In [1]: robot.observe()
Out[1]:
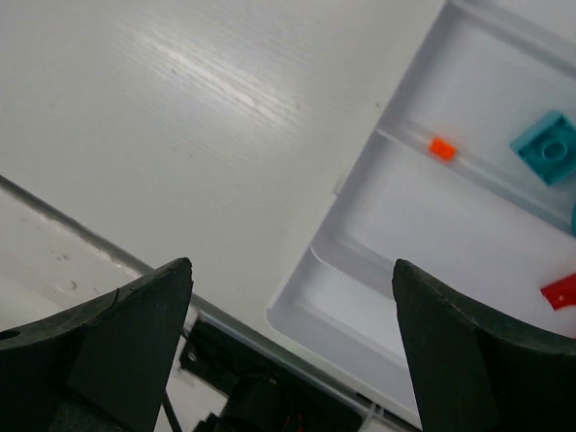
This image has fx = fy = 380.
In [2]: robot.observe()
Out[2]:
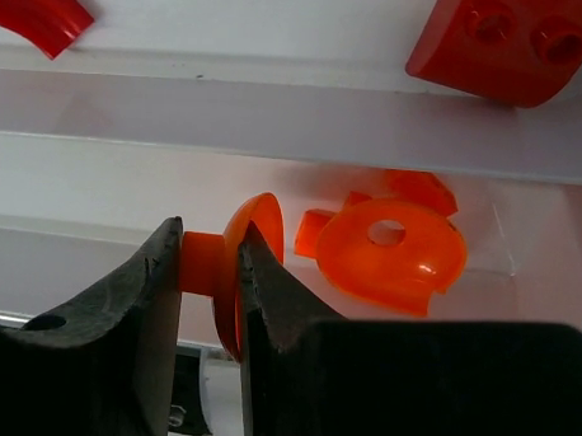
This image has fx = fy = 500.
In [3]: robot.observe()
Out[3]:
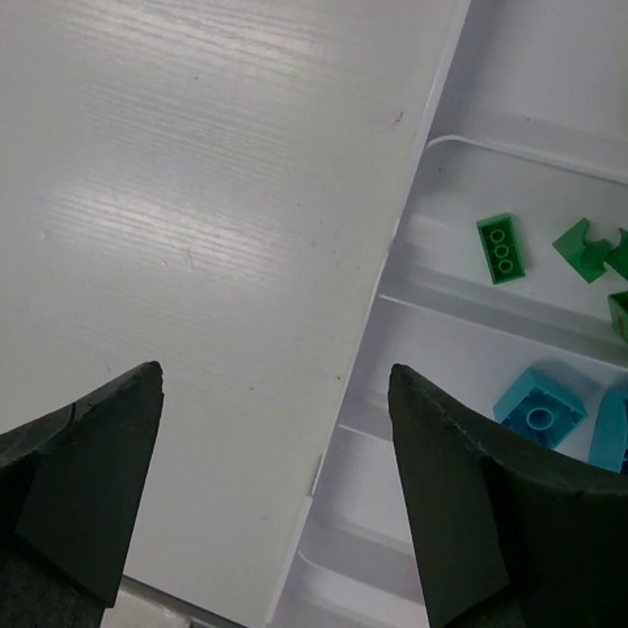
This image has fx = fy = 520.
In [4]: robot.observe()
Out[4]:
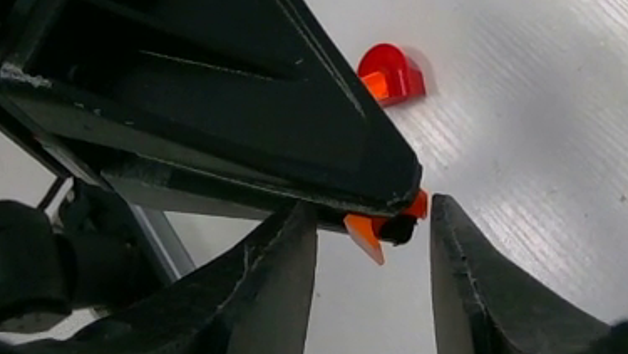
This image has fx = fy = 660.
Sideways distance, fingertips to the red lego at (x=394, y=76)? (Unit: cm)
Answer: 0.3 centimeters right
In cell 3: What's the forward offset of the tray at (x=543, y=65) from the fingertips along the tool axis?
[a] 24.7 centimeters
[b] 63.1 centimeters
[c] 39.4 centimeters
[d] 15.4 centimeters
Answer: d
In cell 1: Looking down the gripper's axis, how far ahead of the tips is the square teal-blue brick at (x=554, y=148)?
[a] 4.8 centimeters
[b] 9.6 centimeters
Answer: b
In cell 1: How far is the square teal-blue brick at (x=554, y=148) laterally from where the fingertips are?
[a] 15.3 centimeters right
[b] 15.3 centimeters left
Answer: a
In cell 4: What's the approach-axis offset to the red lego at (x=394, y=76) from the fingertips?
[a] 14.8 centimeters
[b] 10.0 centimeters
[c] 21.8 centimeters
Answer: c
